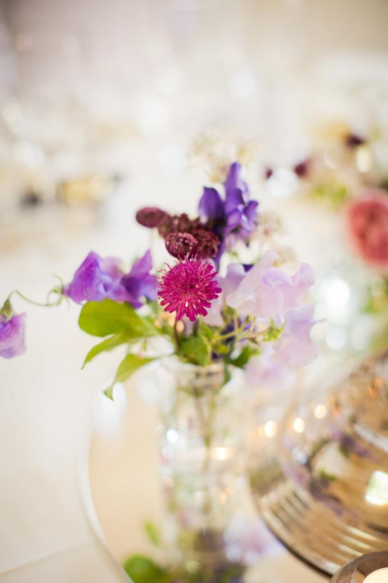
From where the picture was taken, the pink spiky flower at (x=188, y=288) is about 0.25 m away.
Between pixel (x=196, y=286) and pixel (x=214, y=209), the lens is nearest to pixel (x=196, y=286).
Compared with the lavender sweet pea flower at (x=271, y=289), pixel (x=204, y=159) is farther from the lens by 0.05 m.
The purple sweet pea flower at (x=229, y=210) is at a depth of 0.29 m.
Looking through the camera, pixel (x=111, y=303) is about 0.29 m away.
